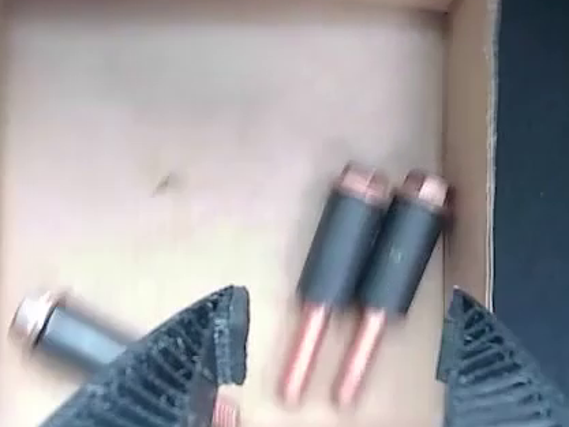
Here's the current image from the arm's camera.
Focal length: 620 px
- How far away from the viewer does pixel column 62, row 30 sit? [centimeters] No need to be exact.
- About 21 cm.
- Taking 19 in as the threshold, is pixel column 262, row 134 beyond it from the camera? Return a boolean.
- False
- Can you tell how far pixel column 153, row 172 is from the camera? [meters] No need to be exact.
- Pixel column 153, row 172 sits about 0.21 m away.
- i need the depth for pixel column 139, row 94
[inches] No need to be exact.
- 8 in or so.
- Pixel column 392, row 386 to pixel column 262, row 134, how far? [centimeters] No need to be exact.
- Close to 10 cm.
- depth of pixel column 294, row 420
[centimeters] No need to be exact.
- About 21 cm from the camera.
